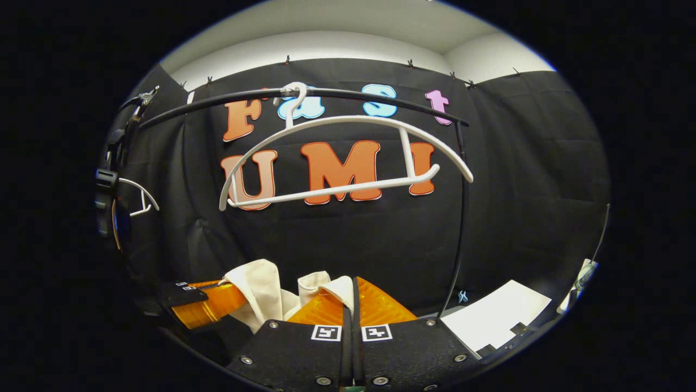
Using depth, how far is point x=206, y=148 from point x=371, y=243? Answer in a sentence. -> My estimate is 107.0 cm.
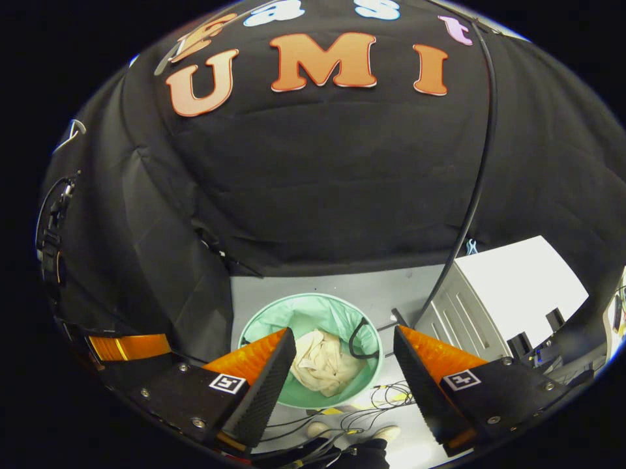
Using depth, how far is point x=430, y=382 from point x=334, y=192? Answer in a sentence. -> My estimate is 84.6 cm.
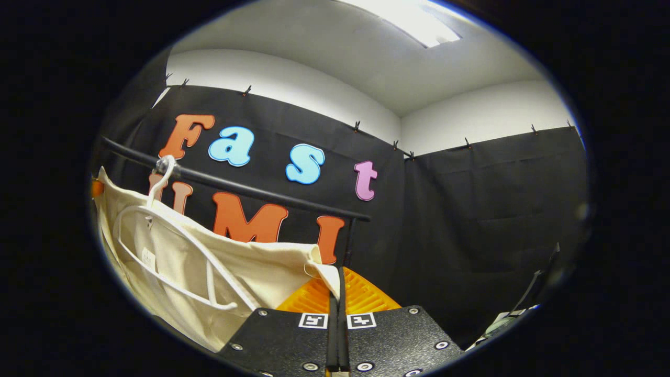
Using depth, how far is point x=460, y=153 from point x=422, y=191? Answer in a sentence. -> My estimate is 46.0 cm.
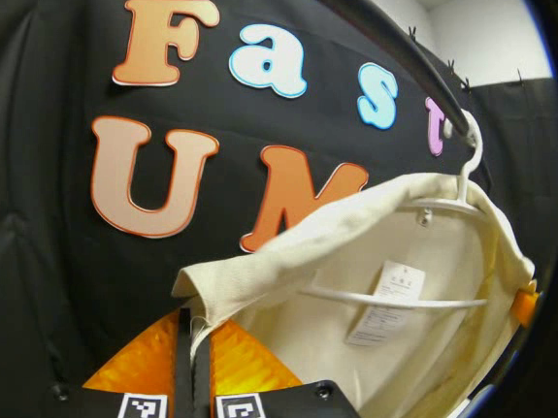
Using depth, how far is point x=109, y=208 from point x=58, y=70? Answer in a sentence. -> My estimate is 48.8 cm.
